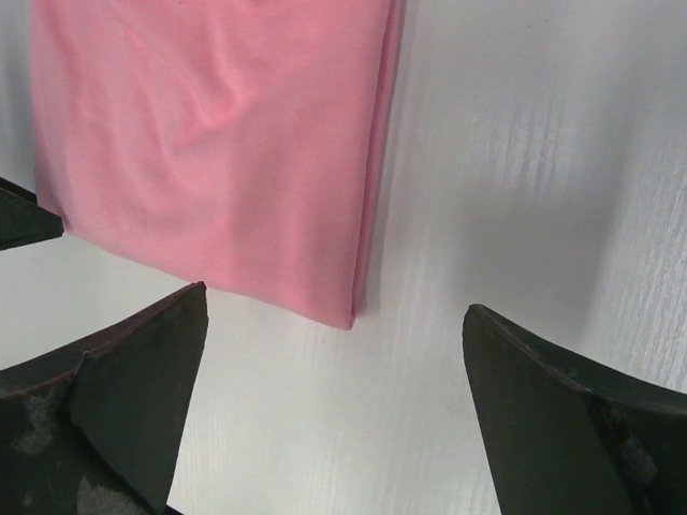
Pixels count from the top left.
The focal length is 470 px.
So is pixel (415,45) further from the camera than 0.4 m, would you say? no
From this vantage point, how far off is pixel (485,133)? 0.170 m from the camera.
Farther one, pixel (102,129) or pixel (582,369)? Pixel (102,129).
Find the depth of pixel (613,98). Approximately 0.150 m.
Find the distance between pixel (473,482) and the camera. Looks like 0.199 m.
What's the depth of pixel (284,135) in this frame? The camera is 0.198 m from pixel (284,135).
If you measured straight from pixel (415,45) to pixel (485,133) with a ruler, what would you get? Around 0.043 m.
